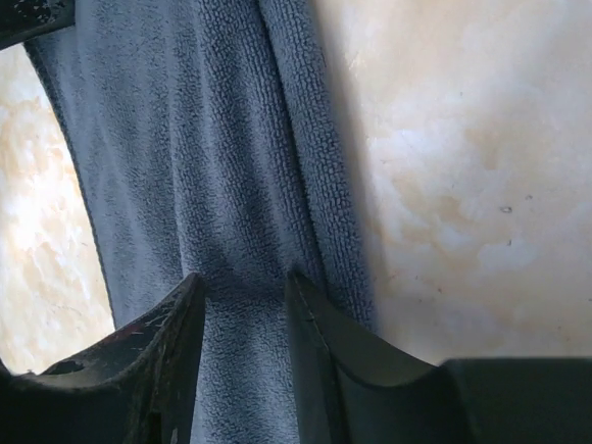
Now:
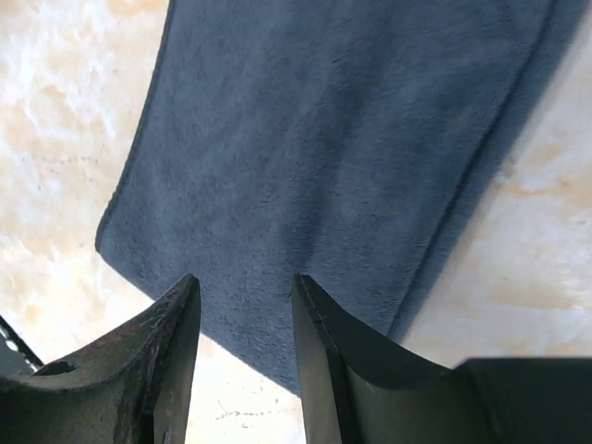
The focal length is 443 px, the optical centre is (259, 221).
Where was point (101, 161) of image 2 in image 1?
[83, 315]
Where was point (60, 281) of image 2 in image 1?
hidden
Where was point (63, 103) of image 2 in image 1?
[55, 259]
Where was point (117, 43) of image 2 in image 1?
[83, 220]
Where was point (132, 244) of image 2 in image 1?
hidden
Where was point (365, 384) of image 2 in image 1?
on the gripper
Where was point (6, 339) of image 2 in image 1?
hidden
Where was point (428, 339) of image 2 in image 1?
out of view
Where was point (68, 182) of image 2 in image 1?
[64, 325]
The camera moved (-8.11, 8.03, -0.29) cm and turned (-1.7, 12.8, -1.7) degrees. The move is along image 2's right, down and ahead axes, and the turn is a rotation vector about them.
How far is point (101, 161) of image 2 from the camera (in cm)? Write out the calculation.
In image 1: (83, 315)
Lens distortion: small
Corrected for the turn = (83, 315) rotated by (1.7, -12.8, 1.7) degrees = (-47, 305)
Disparity in x = -47 - 101 = -148 px
Pixels from centre = -47 - 259 = -306 px
Depth = (focal length × move right - pixels from centre × move ahead) / disparity = (443 × (-8.11) - (-306) × (-0.29)) / (-148) = (-3592.73 - 88.74) / (-148) = -3681.47 / (-148) = 24.9 cm
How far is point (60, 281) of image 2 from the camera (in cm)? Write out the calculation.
In image 1: hidden, so can't triangulate
Depth by eye ≈ 28.6 cm
